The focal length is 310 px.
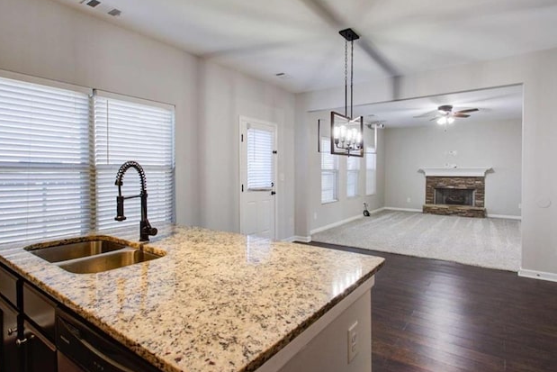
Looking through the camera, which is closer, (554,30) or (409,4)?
(409,4)

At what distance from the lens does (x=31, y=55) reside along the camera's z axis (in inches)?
100

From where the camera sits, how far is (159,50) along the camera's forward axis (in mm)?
3488

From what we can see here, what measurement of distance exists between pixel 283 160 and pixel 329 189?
223 cm

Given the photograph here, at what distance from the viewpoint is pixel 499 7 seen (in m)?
2.76

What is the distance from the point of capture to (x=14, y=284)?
4.59ft

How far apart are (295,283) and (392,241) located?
5006mm

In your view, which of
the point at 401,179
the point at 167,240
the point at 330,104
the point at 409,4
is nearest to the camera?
the point at 167,240

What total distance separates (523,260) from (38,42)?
565 cm

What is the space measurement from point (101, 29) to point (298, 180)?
3756 millimetres

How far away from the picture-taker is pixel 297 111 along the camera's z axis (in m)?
5.77

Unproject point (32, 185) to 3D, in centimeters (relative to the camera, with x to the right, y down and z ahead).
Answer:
(-203, -1, 257)

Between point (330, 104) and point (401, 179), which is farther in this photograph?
point (401, 179)

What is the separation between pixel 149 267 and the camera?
1.33m

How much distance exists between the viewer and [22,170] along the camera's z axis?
8.25 ft

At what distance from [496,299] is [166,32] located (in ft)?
14.3

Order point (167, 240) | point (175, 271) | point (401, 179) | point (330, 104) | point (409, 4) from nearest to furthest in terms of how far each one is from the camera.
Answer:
point (175, 271), point (167, 240), point (409, 4), point (330, 104), point (401, 179)

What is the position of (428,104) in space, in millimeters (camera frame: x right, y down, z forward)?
(3036, -1655, 6325)

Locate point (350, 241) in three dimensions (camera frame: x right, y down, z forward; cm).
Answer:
(130, 101, 567)

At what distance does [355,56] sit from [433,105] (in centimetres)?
348

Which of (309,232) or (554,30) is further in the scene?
(309,232)

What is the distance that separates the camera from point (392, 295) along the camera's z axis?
3.30 meters

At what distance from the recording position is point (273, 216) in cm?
524
